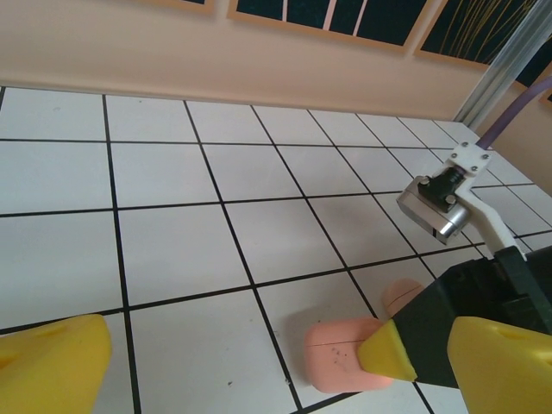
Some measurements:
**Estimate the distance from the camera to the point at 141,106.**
42.7 cm.

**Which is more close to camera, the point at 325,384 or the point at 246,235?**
The point at 325,384.

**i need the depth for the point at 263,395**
23.0 cm.

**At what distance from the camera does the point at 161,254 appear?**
28.5 cm.

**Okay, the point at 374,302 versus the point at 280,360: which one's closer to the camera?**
The point at 280,360.

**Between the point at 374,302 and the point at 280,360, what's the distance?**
11.2 cm.

